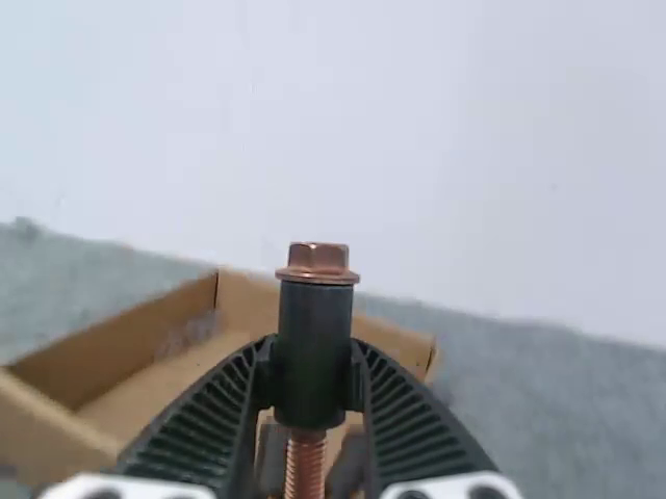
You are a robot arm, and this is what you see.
Q: Distance of the spot at pixel (432, 460) from the lens?
A: 0.080 m.
Q: which one is more distant the spot at pixel (56, 280) or the spot at pixel (629, 75)
A: The spot at pixel (56, 280).
Q: Can you see whether the spot at pixel (182, 257) or the spot at pixel (529, 222) is farther from the camera?
A: The spot at pixel (182, 257).
